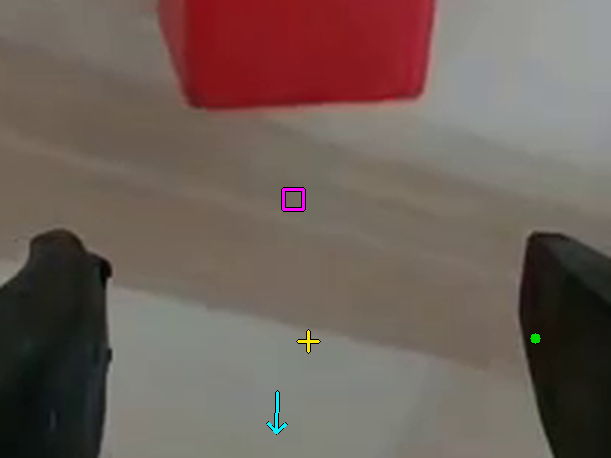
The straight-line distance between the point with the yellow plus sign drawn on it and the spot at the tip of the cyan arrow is 0.023 m.
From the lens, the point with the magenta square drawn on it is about 0.162 m away.
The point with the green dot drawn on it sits 0.104 m from the camera.
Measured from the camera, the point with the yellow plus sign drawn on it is 0.181 m away.
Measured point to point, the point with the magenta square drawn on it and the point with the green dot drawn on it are 0.066 m apart.
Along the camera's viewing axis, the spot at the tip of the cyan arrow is 0.193 m out.
